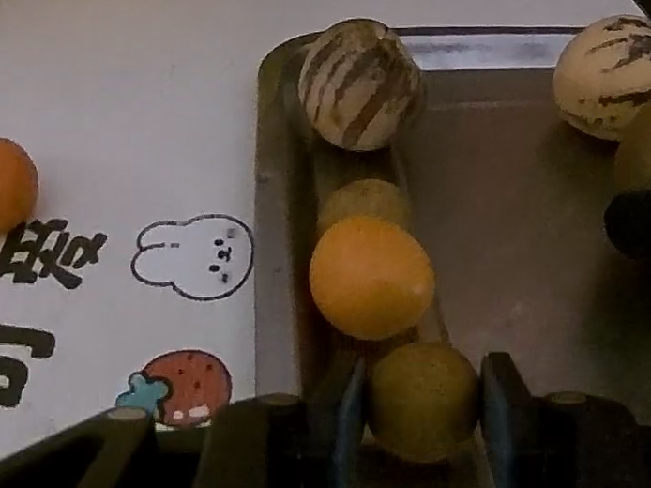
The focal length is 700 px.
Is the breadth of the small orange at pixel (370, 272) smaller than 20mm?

No

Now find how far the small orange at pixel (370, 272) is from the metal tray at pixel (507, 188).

95mm

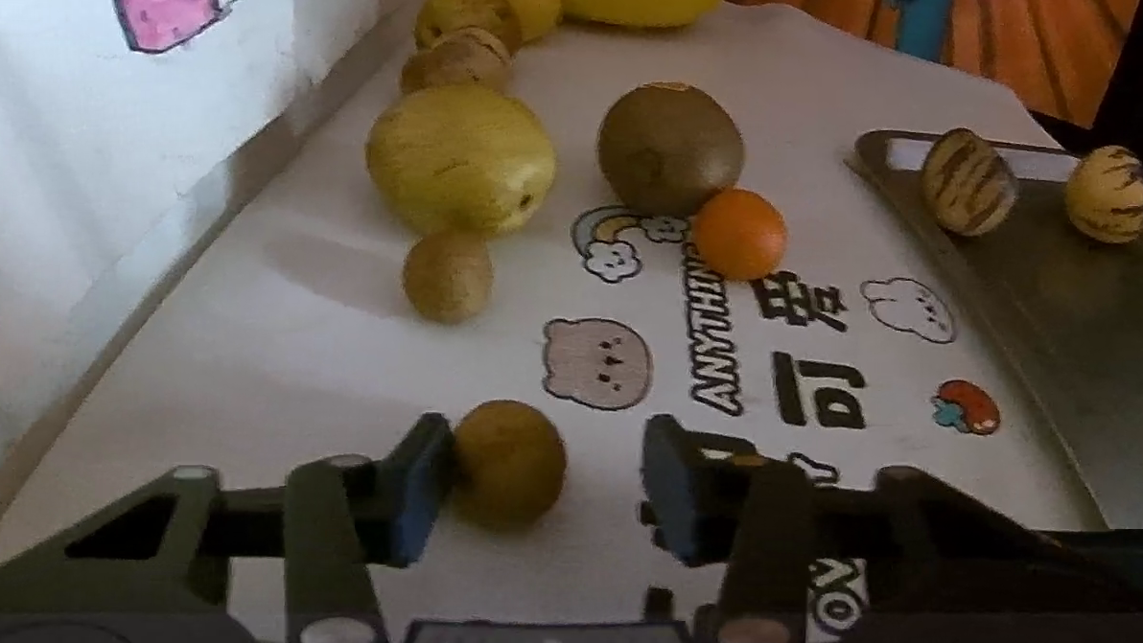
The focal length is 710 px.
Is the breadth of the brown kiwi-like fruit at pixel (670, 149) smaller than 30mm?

No

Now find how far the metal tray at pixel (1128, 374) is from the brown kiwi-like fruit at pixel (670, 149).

224mm

